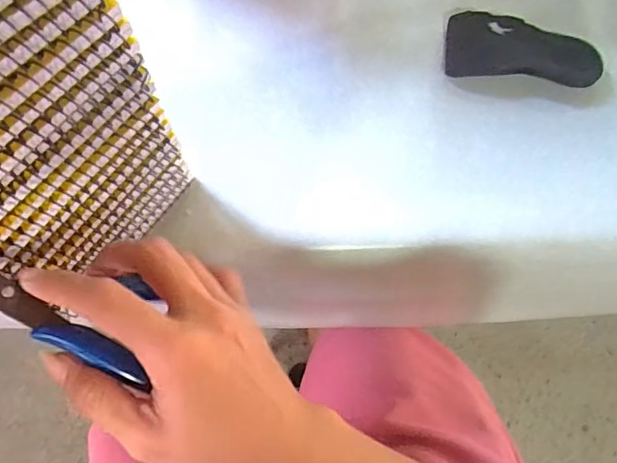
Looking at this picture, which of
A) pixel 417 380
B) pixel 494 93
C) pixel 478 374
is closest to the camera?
pixel 494 93

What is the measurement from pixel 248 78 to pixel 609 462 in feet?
3.719

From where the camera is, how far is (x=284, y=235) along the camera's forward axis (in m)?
0.326

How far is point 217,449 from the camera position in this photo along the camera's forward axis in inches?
8.03

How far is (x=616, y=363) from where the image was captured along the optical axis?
111.7 centimetres

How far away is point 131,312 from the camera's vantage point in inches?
7.74

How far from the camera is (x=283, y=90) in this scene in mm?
375

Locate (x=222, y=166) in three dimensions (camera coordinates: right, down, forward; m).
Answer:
(-0.061, -0.046, 0.344)

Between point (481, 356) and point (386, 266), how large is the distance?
86.3 centimetres

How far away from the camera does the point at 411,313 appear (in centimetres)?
44.2

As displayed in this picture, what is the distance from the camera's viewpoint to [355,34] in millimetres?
396

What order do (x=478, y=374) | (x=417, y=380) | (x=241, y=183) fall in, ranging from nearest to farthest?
(x=241, y=183)
(x=417, y=380)
(x=478, y=374)

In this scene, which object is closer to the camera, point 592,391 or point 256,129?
point 256,129

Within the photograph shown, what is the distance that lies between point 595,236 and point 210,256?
0.268 m

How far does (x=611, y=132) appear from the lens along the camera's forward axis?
1.220 feet

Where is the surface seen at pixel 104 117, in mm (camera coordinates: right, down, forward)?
(-96, -54, 229)

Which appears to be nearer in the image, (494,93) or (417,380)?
(494,93)

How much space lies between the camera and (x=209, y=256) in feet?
1.056

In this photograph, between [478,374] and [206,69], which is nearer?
[206,69]

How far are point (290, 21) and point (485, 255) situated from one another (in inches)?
9.57

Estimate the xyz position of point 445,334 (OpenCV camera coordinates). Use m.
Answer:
(0.313, 0.235, 1.107)

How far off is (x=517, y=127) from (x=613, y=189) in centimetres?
8.2

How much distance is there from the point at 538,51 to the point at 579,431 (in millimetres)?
992
